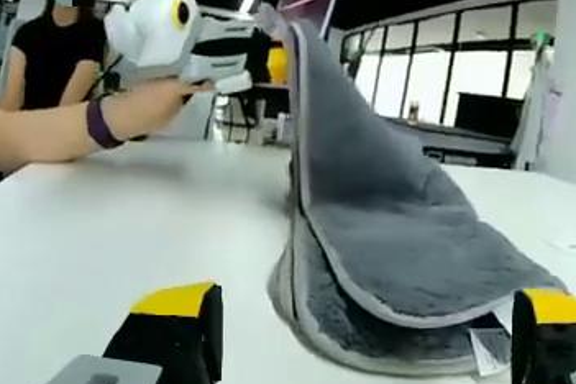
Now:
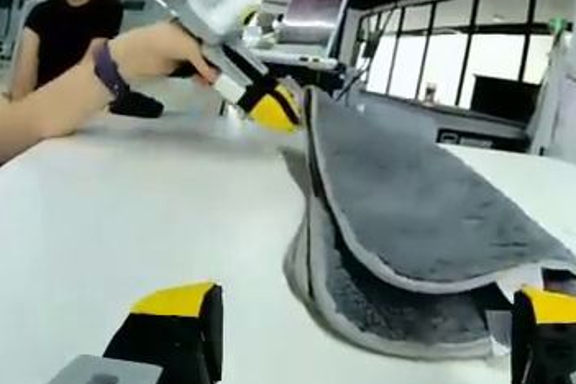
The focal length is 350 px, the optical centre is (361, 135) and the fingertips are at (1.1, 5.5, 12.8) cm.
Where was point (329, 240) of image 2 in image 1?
[312, 261]
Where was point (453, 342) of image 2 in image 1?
[436, 358]
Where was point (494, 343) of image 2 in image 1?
[479, 360]
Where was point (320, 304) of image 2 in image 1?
[303, 324]
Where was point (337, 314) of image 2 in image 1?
[319, 333]
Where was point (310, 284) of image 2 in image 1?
[294, 305]
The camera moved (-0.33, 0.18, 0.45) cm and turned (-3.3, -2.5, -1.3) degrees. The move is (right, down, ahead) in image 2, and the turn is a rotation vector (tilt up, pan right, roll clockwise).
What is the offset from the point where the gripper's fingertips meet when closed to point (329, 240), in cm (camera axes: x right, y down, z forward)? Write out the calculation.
In image 1: (312, 261)
Lens distortion: small
Without the rotation = (312, 261) rotated by (3.3, 2.5, 1.3) degrees = (326, 237)
Parallax in x = 326 - 329 = -3 px, too small to triangulate
Depth ≈ 19.5 cm
Right of the camera ≈ -1.9 cm
Down from the camera ≈ 6.1 cm
From the fingertips = (right, down, depth) - fingertips = (-1.9, 6.1, 19.5) - (1.1, 5.5, 12.8) = (-3.0, 0.6, 6.7) cm
Would closing now pinch that exact spot? no
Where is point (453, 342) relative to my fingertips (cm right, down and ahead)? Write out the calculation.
In image 1: (436, 358)
Lens distortion: too large to triangulate
Depth ≈ 13.4 cm
Right of the camera ≈ 4.2 cm
Down from the camera ≈ 9.3 cm
From the fingertips = (right, down, depth) - fingertips = (4.2, 9.3, 13.4) - (1.1, 5.5, 12.8) = (3.1, 3.8, 0.6) cm
Would closing now pinch that exact spot? no
